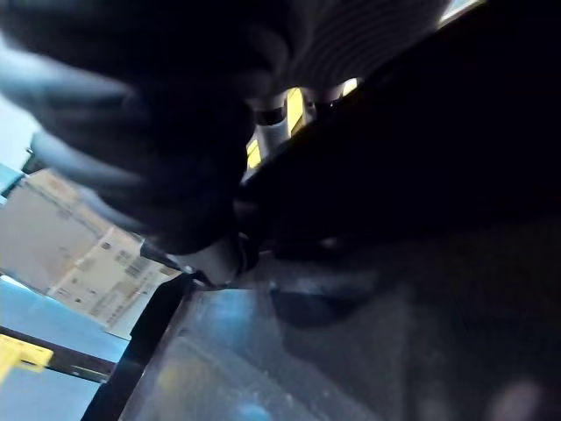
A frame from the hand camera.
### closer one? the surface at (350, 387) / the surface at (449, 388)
The surface at (449, 388).

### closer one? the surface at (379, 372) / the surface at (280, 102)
The surface at (379, 372).

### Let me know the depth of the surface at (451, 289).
8.3 cm.

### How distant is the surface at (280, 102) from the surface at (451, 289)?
9.4 cm.

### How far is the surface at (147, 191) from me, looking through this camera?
6.7 cm.

